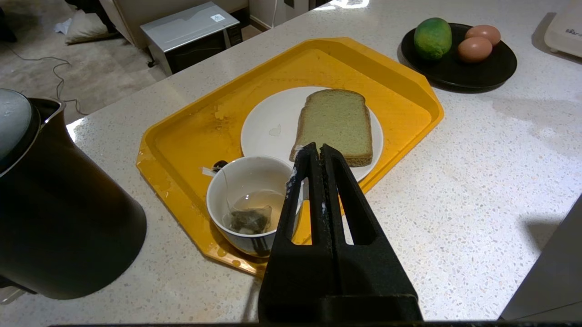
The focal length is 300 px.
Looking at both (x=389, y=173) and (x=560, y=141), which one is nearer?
(x=389, y=173)

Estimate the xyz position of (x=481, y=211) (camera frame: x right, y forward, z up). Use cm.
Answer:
(23.7, 37.3, -5.6)

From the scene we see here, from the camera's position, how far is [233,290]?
12.54 inches

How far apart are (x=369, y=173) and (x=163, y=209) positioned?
0.901 ft

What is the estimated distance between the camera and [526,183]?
397 millimetres

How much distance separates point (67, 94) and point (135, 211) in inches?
67.87

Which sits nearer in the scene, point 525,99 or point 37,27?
point 525,99

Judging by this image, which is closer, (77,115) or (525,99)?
(525,99)

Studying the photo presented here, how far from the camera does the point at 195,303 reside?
311 millimetres

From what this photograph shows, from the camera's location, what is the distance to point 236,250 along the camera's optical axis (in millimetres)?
319

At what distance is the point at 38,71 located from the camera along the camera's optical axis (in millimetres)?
1734

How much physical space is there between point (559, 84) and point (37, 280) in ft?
2.577

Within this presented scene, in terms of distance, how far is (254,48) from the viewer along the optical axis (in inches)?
23.00

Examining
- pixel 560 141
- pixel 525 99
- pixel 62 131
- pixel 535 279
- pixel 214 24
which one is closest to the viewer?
pixel 62 131

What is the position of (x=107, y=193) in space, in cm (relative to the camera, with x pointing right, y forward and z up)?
(-19.0, 30.0, -2.7)

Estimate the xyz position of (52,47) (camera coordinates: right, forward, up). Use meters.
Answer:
(-1.551, 1.882, 0.772)

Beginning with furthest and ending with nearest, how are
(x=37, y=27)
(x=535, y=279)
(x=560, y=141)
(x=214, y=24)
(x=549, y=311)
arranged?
(x=37, y=27)
(x=214, y=24)
(x=560, y=141)
(x=535, y=279)
(x=549, y=311)

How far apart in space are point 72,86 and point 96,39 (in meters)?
0.487

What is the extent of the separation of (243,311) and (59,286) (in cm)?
18.3

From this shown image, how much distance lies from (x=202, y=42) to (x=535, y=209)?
5.536 feet

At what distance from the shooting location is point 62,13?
214.0 cm

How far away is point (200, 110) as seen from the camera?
1.573 ft

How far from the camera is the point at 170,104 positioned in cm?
49.0
